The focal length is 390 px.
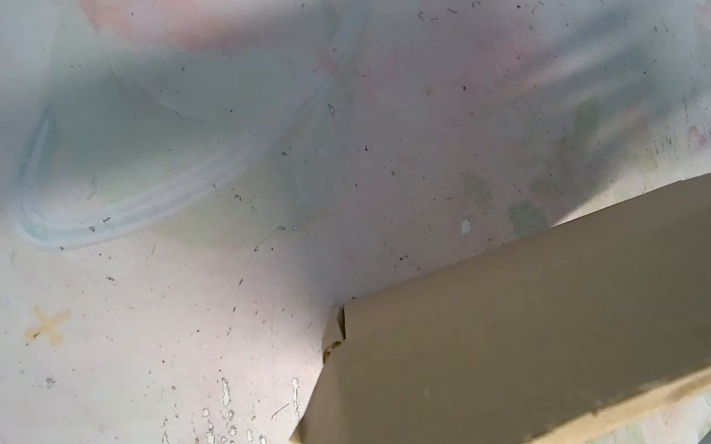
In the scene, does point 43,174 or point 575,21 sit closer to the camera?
point 43,174

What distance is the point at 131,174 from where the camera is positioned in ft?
0.81

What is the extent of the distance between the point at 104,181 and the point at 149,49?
0.08m

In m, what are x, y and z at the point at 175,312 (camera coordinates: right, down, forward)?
(-0.114, 0.054, 0.247)

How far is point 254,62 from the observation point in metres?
0.28

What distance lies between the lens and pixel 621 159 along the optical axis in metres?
0.39

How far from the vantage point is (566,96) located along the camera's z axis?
0.37 m

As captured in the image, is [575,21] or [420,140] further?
[575,21]

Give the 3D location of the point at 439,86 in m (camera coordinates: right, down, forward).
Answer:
(0.068, -0.102, 0.325)

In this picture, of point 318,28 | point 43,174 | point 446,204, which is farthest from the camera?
point 446,204

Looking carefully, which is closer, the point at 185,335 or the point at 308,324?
the point at 185,335

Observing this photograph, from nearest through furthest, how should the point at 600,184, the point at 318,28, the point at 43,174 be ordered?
1. the point at 43,174
2. the point at 318,28
3. the point at 600,184

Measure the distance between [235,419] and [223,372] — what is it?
3.0cm

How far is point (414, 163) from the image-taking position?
0.31m

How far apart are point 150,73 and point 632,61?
0.44 meters

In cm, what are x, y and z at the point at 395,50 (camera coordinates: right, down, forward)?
(3.2, -12.4, 31.5)

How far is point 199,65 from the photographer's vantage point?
0.872 ft

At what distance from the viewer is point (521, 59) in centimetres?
35.6

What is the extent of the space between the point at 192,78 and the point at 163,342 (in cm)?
16.0

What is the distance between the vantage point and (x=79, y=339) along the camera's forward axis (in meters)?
0.23

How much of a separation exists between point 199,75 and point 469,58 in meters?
0.22

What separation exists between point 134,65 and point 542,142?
0.33m

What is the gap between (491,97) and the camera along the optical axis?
0.34 metres
